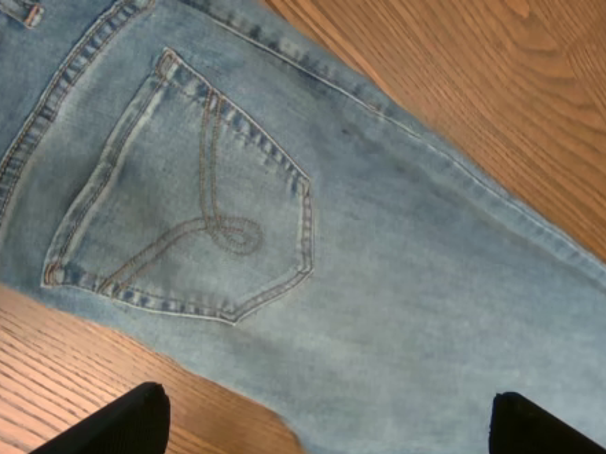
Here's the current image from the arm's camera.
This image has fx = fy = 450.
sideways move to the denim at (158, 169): left by 10.9 cm
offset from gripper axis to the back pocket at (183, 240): left by 9.8 cm and down by 5.2 cm
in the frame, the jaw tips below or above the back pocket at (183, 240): below
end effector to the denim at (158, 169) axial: 20.2 cm
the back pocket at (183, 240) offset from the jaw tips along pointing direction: 19.6 cm
